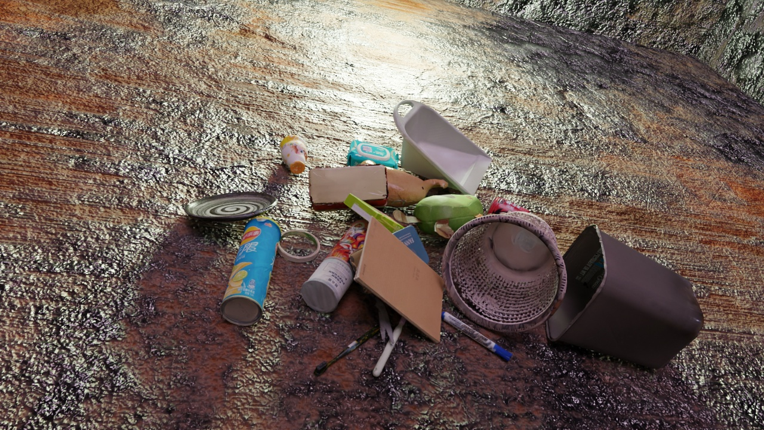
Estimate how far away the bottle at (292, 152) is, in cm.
129.4
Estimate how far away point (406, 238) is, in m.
1.01
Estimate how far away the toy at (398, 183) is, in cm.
128.2
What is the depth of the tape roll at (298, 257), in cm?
108.6
